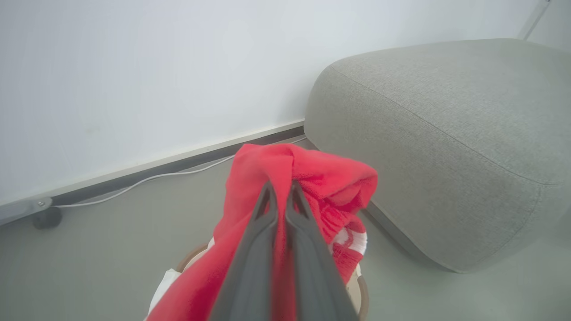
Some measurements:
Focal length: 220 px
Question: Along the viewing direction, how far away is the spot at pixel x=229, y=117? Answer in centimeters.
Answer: Its depth is about 71.8 centimeters.

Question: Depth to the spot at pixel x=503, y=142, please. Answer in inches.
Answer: The depth is 13.0 inches.

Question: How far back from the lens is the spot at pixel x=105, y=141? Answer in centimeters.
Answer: Roughly 57.8 centimeters.

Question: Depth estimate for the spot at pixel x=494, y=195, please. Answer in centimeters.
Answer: About 32.1 centimeters from the camera.

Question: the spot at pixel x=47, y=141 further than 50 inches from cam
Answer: no

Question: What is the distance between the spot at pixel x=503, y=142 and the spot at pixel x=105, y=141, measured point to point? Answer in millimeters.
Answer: Best guess: 872 millimeters.

